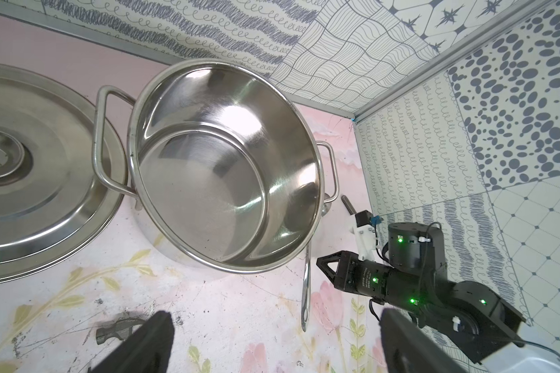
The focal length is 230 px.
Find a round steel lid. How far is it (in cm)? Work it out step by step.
Location: (36, 203)
Opposite edges: (40, 75), (40, 269)
Size in the image = 269 − 75 = 194 px
Real size ≈ 25.7 cm
Depth = focal length × real size ÷ size in the image = 230 × 25.7 ÷ 194 = 30.5 cm
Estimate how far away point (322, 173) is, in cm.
35.7
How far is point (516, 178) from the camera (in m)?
0.495
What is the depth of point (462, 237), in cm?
57.7
